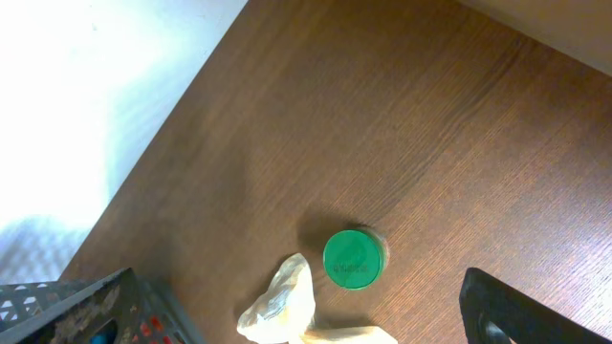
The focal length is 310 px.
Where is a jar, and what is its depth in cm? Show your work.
Pixel: (354, 258)
Edge pixels: (351, 228), (359, 289)
Apparent size = sqrt((359 - 351)**2 + (289 - 228)**2) = 62 px
Physical size ~ 6.6 cm
Depth = focal length * physical size / apparent size = 310 * 6.6 / 62 = 33.0 cm
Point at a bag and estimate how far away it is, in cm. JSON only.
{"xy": [282, 306], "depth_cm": 39.0}
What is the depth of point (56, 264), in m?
0.63
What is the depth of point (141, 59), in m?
0.48
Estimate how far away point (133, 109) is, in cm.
52.9
